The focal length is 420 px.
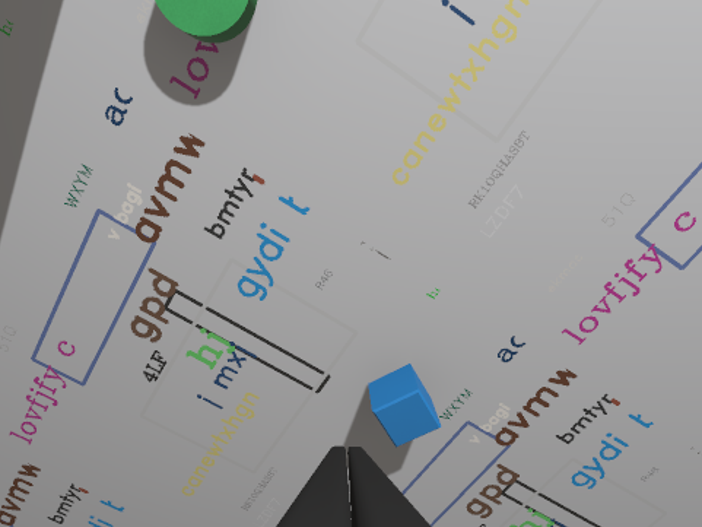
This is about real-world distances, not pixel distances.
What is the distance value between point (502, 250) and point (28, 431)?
27.5 cm

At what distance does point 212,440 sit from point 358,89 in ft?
0.649

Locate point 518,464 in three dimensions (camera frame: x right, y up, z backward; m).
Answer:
(0.094, -0.115, -0.242)

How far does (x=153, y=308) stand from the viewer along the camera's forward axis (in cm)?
20.4

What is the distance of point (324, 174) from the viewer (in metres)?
0.189

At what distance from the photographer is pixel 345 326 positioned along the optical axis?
212mm

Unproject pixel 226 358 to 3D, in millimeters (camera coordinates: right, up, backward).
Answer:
(-66, -50, -214)

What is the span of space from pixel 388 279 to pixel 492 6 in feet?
0.392

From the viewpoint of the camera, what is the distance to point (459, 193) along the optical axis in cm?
19.4

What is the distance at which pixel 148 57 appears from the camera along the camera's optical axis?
0.561 feet

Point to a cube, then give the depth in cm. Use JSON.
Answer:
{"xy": [403, 406], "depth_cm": 19.8}

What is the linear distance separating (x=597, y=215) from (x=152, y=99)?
20.4 cm

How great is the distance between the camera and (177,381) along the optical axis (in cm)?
21.7

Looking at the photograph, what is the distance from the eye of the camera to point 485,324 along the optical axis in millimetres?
215

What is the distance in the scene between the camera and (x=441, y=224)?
0.650ft
